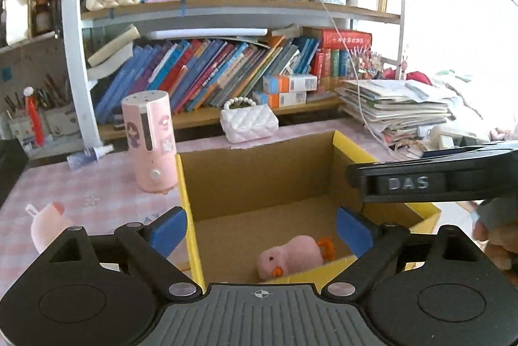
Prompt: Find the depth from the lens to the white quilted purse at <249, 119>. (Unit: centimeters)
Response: 62.3 cm

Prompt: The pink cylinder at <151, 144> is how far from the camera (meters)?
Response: 0.406 m

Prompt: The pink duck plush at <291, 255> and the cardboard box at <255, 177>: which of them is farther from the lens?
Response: the cardboard box

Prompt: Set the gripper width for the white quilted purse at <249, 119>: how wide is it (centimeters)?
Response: 12.8 cm

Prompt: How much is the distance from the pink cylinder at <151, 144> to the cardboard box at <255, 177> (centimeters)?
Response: 17.4 cm

